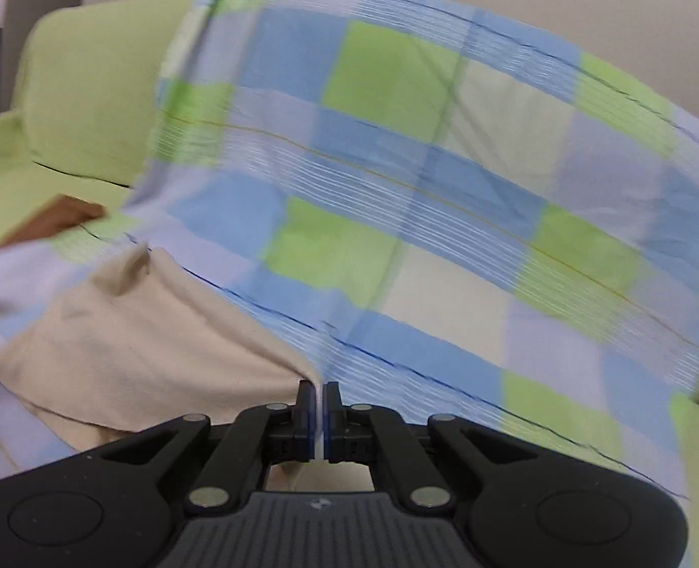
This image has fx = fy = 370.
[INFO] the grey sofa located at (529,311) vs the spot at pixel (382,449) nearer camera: grey sofa not visible
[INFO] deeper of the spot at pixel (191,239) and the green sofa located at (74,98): the green sofa located at (74,98)
